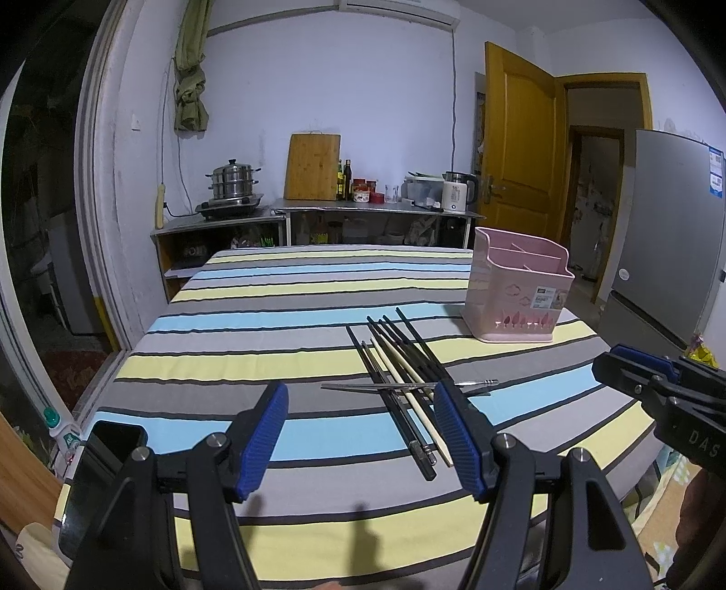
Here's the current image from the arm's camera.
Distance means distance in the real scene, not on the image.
1. How much distance lies between point (424, 177) and point (368, 96), point to point?
0.66m.
2. What distance separates point (370, 138) from point (223, 372)?
1.71m.
3. Camera distance of point (223, 372)?
0.28m.
4. Measure the straight-line distance from point (362, 237) to point (159, 221).
1.20m.
5. distance camera point (368, 96)
1.39m.
